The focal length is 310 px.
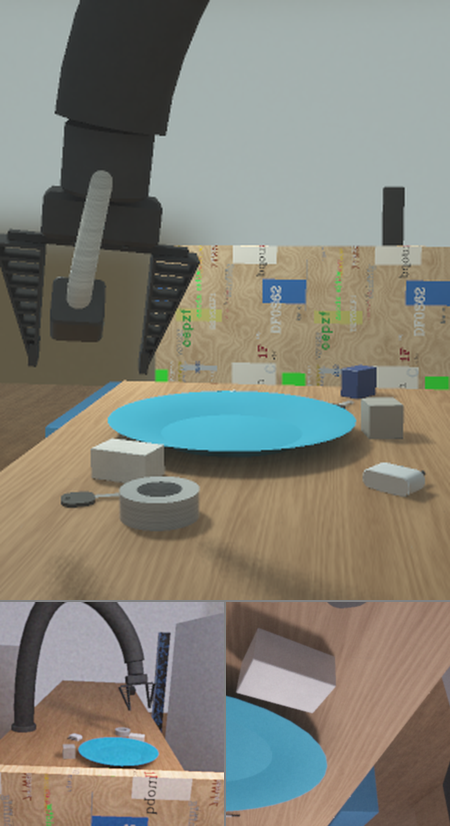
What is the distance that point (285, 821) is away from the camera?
0.506 meters

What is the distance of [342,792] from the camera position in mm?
411

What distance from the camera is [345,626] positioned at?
0.601ft

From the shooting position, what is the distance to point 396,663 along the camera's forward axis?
0.691 ft

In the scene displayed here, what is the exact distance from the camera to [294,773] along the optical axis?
32.5 cm

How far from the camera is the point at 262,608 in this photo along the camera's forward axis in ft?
0.564

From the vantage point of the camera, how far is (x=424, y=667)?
0.215 metres
